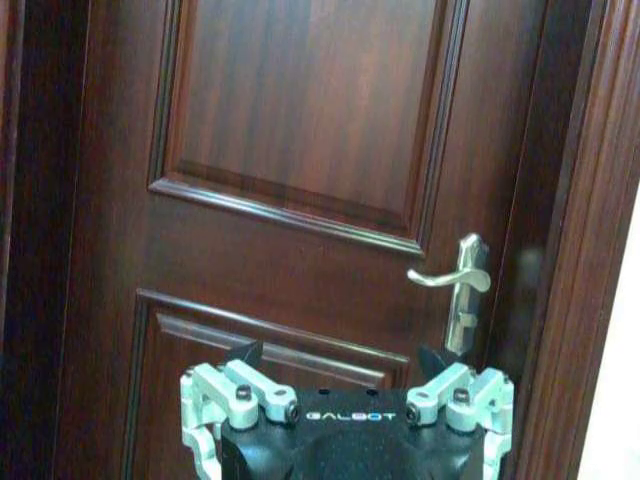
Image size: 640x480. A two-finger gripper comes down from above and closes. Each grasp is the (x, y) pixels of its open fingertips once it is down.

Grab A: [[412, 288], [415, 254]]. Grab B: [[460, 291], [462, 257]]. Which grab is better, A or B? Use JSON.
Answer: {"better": "B", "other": "off_balance"}

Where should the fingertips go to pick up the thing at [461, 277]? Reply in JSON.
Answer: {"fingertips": [[441, 290], [443, 259]]}

